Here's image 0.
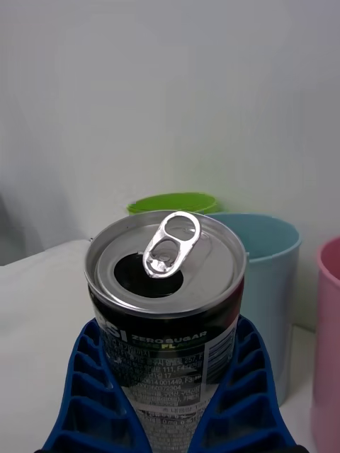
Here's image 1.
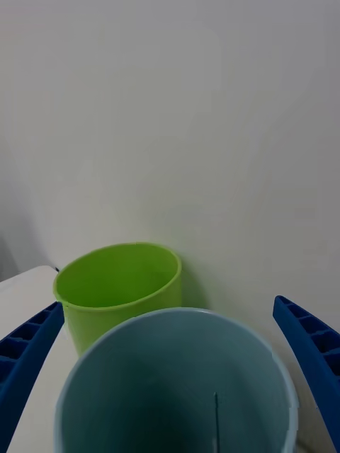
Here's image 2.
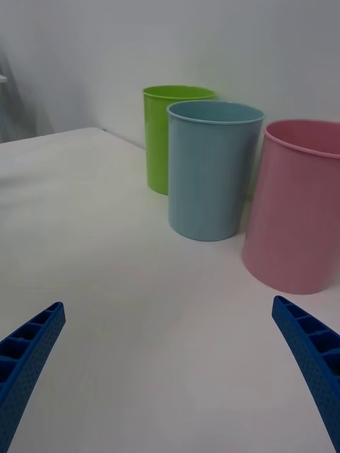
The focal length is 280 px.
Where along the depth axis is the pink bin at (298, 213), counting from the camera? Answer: Roughly 14.1 inches from the viewpoint.
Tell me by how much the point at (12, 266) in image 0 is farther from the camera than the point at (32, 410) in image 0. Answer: The point at (12, 266) in image 0 is 20.0 inches farther back.
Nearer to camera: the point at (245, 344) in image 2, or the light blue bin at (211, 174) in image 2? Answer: I'd say the point at (245, 344) in image 2.
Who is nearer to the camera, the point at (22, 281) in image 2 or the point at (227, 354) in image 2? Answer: The point at (227, 354) in image 2 is closer to the camera.
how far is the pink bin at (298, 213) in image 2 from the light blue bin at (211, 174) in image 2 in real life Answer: It comes to 6.1 inches.
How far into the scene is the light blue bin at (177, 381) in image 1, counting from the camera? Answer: The camera is 11.4 inches from the light blue bin at (177, 381) in image 1.
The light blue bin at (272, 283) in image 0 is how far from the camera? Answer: I'd estimate 11.3 inches.
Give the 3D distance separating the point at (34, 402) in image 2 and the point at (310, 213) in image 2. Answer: Approximately 15.2 inches.
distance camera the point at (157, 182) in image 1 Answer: I'd say 15.2 inches.
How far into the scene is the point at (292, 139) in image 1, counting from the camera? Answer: 9.5 inches.
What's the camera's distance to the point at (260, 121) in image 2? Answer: Close to 16.9 inches.
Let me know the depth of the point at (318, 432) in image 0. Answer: 11.6 inches, roughly.
